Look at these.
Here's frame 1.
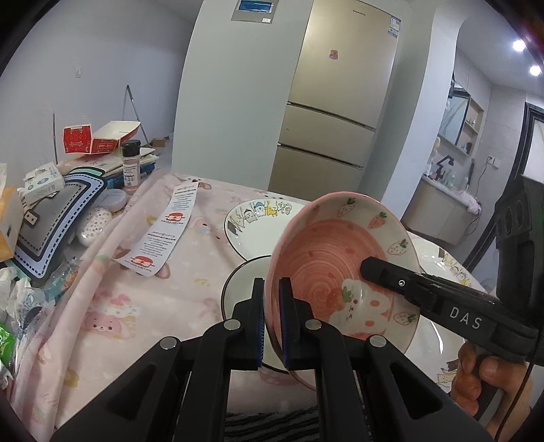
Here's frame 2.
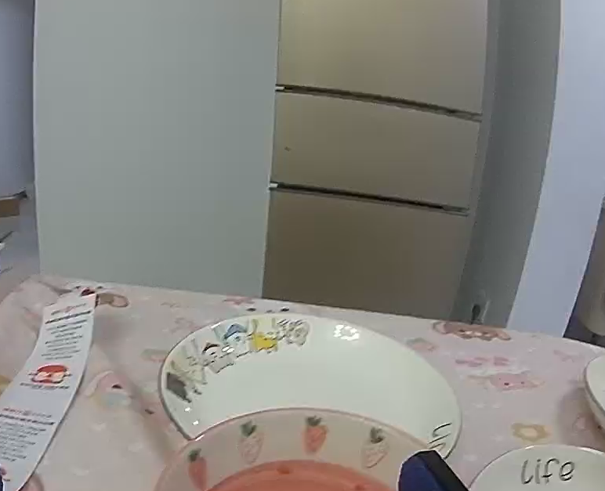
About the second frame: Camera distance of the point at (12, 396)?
Its depth is about 27.9 centimeters.
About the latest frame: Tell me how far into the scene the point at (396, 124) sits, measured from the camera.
115.6 centimeters, roughly.
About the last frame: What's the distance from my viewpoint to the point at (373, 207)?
121.4 centimeters or so.
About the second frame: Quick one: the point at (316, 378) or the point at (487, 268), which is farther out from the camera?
The point at (487, 268), by depth.
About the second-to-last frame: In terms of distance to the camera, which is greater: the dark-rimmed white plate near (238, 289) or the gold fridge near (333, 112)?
The gold fridge is farther.
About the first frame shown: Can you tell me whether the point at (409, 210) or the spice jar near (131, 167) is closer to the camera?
Should be the spice jar near (131, 167).
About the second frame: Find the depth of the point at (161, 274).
Approximately 183.6 centimeters.
